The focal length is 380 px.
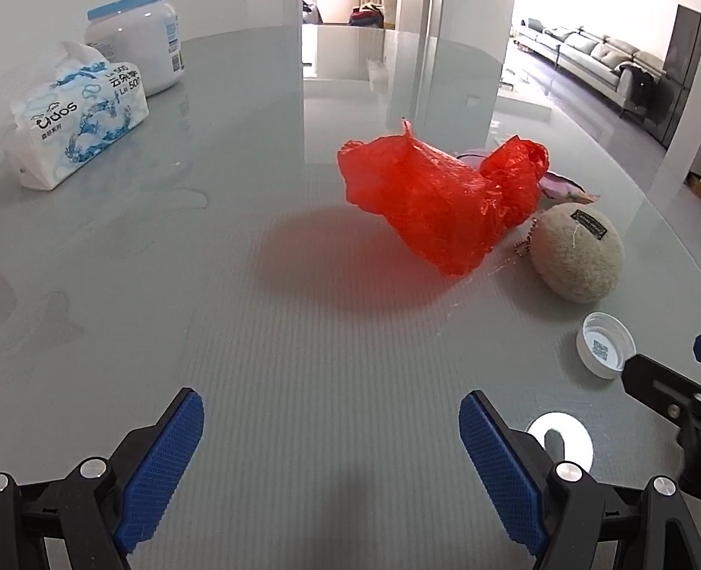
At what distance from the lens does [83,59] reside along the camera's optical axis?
26.5 cm

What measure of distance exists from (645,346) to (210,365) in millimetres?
263

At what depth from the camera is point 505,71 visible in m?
0.616

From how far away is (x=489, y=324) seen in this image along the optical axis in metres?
0.193

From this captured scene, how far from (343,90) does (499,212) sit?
31.9 centimetres

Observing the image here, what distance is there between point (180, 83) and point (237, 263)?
1.384ft

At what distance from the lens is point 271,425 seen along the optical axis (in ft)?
0.494

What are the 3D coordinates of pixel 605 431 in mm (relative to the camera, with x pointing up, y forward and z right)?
(-74, 151, 134)

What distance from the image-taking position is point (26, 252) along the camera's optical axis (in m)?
0.212

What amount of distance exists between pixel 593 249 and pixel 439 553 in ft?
0.584

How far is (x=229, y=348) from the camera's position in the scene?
175 millimetres

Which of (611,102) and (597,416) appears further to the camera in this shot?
(611,102)

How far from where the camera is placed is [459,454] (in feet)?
0.478

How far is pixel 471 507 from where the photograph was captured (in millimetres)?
129

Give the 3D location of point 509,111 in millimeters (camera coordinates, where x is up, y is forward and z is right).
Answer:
(232, 433, 215)

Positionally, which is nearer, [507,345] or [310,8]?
[507,345]

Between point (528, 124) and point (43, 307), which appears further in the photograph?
point (528, 124)
